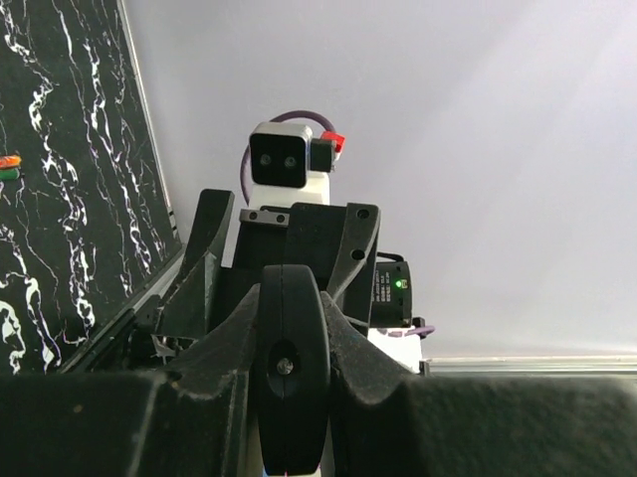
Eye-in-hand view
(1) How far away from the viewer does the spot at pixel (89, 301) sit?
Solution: approx. 0.516 m
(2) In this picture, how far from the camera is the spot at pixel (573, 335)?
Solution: approx. 0.856 m
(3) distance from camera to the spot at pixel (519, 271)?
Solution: approx. 0.811 m
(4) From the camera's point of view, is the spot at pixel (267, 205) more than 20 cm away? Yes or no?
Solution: yes
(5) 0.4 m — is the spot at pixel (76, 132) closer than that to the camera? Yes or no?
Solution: no
